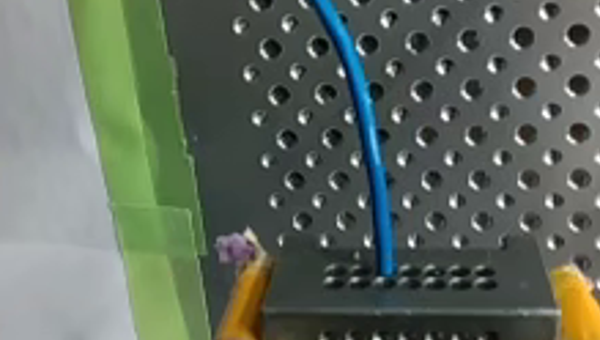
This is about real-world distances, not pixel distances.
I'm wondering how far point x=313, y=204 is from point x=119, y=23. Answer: 10.9 cm
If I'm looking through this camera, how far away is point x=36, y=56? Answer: 36.7 cm
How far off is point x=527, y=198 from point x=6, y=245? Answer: 25.5 cm
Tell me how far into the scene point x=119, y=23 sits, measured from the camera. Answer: 34.6 cm
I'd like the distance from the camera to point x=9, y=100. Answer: 38.3 cm
